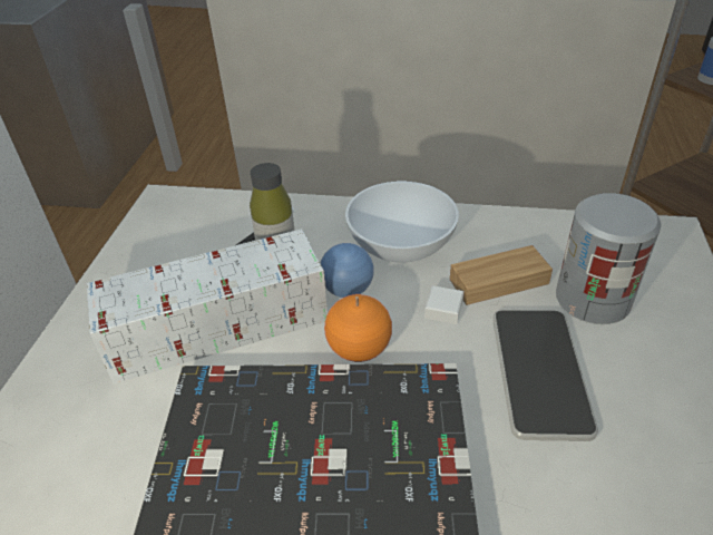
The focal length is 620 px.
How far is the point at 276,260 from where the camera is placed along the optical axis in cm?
59.4

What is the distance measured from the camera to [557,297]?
0.631 metres

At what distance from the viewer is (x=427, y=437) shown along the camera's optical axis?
49.8 cm

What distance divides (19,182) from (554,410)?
745mm

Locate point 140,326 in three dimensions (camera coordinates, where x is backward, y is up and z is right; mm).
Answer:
(-545, -51, -189)

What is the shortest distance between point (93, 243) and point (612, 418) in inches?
72.38

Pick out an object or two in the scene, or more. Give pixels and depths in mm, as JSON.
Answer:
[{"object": "phone", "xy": [543, 377], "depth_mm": 555}, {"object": "ball", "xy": [347, 270], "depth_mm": 613}, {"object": "block", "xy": [443, 304], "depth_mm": 616}]

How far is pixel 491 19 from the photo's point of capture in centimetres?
95.2

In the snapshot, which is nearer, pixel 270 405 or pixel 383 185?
pixel 270 405

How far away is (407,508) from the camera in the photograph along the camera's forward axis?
0.453m

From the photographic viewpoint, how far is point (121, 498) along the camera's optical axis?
1.608 feet

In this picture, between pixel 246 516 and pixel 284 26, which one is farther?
pixel 284 26

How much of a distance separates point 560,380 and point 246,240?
373 millimetres

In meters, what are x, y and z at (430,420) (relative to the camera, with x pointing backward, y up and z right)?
(-0.510, -0.125, 0.061)

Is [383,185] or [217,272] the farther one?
[383,185]

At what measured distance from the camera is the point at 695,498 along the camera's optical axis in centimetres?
47.4

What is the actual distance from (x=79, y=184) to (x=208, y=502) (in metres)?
1.882

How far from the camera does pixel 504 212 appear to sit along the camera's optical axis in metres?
0.755
